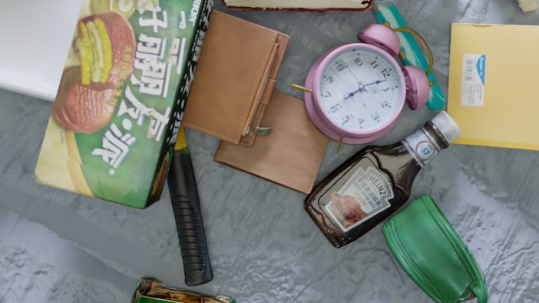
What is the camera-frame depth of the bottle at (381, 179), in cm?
80.9
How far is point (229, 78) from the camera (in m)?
0.745
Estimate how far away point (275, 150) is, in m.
0.788
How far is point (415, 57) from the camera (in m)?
0.826
